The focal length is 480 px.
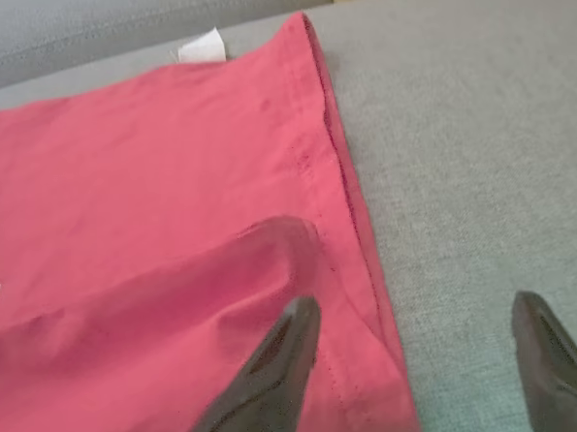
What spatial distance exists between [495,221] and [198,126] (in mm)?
152

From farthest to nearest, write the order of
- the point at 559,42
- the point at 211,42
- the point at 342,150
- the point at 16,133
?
the point at 211,42 > the point at 16,133 > the point at 559,42 > the point at 342,150

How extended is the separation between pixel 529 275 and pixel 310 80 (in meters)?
0.149

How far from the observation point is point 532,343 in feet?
0.275

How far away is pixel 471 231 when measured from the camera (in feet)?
0.551

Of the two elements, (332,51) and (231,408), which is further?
(332,51)

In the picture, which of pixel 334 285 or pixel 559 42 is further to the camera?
pixel 559 42

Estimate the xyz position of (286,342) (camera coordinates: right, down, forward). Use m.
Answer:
(-0.001, 0.024, 0.093)

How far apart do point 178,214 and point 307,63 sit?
0.346 ft

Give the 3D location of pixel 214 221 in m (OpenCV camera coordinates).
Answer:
(-0.028, 0.003, 0.200)

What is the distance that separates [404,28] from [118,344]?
0.779 feet

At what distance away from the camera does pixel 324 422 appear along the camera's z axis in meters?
0.127

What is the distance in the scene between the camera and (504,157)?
0.190 m

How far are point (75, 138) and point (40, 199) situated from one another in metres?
0.044

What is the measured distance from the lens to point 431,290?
0.156 metres

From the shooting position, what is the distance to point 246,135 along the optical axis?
238mm

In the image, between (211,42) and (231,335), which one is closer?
(231,335)

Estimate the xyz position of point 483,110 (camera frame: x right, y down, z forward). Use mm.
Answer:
(89, -50, 215)

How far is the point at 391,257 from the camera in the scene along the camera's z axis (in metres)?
0.170

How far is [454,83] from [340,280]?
0.435ft

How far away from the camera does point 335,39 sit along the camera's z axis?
0.302 metres

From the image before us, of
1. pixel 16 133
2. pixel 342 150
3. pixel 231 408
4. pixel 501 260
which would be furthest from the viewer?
pixel 16 133

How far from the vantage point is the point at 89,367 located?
161 mm
